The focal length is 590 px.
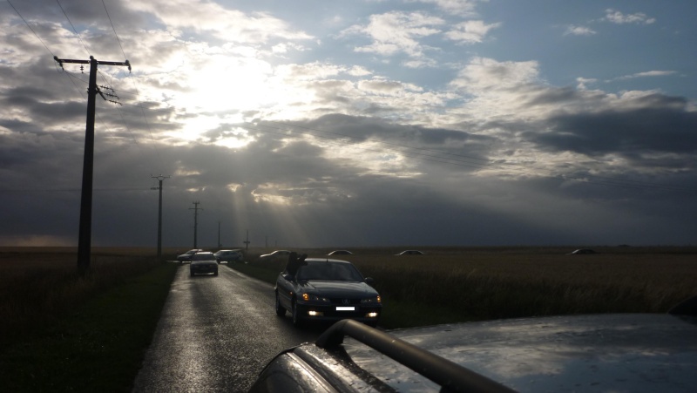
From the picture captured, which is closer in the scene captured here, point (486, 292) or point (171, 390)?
point (171, 390)

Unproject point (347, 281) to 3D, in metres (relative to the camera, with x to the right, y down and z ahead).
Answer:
(-0.03, 2.12, 14.88)

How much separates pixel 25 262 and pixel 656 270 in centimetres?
5622

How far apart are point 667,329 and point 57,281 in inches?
956

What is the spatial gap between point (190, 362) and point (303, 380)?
25.8 ft

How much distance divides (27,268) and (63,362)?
92.1ft

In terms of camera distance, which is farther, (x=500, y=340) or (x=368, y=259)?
(x=368, y=259)

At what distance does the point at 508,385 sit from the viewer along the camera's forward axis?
5.69 feet

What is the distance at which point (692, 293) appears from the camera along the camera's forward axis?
54.3 ft

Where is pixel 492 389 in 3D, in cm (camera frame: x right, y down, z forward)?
(37, 50, 153)

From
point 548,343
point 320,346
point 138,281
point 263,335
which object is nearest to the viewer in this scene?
point 548,343

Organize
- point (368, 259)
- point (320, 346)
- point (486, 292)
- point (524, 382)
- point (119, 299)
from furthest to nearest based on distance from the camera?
point (368, 259) > point (119, 299) > point (486, 292) > point (320, 346) > point (524, 382)

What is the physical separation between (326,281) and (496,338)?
12.2m

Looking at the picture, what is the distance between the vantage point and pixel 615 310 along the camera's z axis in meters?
14.7

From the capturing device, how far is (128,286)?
27.5 metres

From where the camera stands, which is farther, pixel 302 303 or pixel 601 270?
pixel 601 270

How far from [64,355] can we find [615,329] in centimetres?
969

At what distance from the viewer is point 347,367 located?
2.34 m

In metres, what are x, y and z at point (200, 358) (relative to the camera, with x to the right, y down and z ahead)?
(-2.46, 2.70, 9.91)

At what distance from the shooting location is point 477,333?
2729 millimetres

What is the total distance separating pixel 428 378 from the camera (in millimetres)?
1807

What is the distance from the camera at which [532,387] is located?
1692mm

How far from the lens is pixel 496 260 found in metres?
50.6
